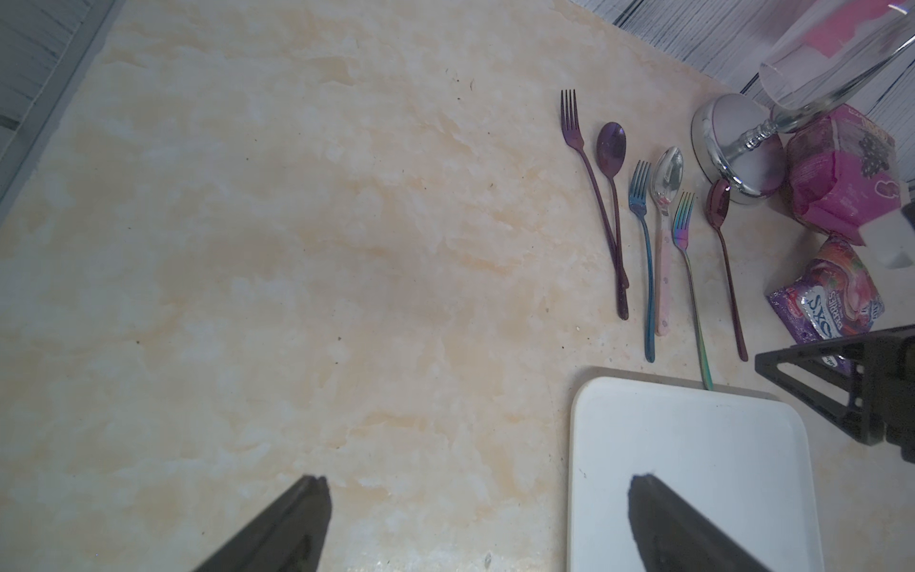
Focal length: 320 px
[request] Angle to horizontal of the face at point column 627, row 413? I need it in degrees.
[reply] roughly 1 deg
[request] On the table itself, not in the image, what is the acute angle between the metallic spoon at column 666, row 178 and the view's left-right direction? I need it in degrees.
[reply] roughly 80 deg
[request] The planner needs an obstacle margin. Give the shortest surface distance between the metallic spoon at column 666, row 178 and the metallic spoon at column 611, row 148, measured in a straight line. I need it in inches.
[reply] roughly 1.6 inches
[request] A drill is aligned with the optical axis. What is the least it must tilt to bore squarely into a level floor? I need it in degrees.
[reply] roughly 21 deg
